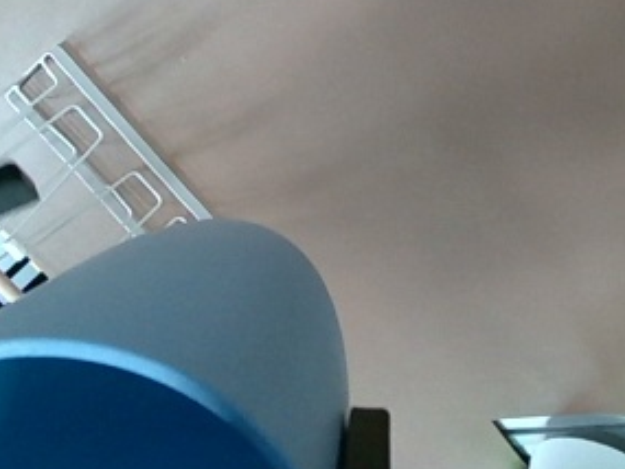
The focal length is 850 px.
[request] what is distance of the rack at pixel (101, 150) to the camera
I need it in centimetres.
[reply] 90.0 cm
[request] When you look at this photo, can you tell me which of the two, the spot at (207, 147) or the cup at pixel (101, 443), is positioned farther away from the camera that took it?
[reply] The spot at (207, 147)
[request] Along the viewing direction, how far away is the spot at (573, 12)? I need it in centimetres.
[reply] 49.0 cm
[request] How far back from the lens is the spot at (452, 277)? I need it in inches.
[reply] 28.8 in
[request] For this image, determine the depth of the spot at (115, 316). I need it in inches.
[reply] 5.1 in
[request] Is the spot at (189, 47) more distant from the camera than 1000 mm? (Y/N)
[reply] N
